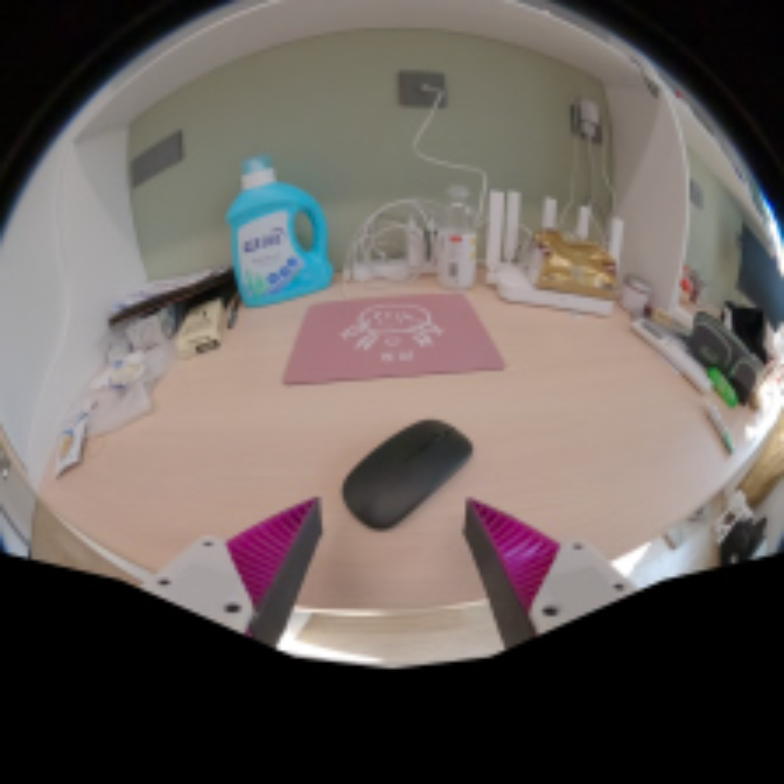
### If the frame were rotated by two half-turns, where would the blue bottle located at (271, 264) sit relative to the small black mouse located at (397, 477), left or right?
left

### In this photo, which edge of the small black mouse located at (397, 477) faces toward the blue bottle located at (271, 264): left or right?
left

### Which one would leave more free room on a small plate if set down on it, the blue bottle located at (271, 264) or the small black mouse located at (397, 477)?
the small black mouse

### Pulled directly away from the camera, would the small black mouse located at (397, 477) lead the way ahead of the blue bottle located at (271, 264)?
no

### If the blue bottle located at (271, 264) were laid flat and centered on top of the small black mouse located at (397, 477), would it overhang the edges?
yes

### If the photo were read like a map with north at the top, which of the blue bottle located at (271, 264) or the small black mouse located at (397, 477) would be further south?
the small black mouse

